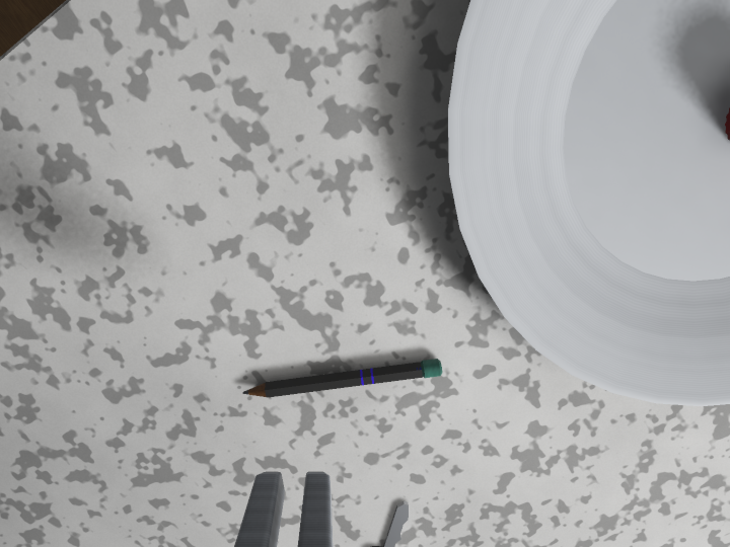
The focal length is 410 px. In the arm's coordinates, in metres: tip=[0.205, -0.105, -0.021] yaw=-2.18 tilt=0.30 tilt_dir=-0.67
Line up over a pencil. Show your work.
Pencil: at (348, 379)
Spot straight below the gripper: (315, 362)
Gap right in the picture: about 0.016 m
Gap up in the picture: about -0.005 m
Picture right, in the arm's axes = (cos(yaw), sin(yaw)) = (cos(-2.18), sin(-2.18)) = (-0.572, -0.820)
Picture up, in the arm's axes = (-sin(yaw), cos(yaw)) = (0.820, -0.572)
Move = gap right * picture right + gap up * picture up = 0.016 * (-0.572, -0.820) + (-0.005) * (0.820, -0.572) = (-0.013, -0.010) m
New position = tip + move = (0.205, -0.105) + (-0.013, -0.010) = (0.192, -0.115) m
Distance to move = sqrt((-0.013)^2 + (-0.010)^2) = 0.016 m
Lined up to begin with (within 0.02 m)? 0.016 < 0.02, so yes
